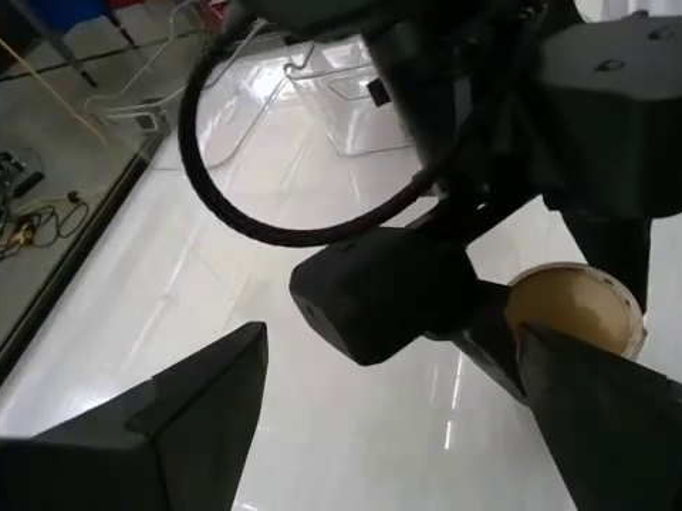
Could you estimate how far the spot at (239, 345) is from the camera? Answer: Roughly 90 millimetres.
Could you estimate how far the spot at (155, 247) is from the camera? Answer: Roughly 524 millimetres.
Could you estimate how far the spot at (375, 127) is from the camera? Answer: Roughly 471 millimetres.
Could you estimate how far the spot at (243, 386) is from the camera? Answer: Roughly 89 millimetres.
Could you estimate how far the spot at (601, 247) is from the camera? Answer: Roughly 196 millimetres.
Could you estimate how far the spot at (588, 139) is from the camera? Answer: Roughly 119 millimetres.
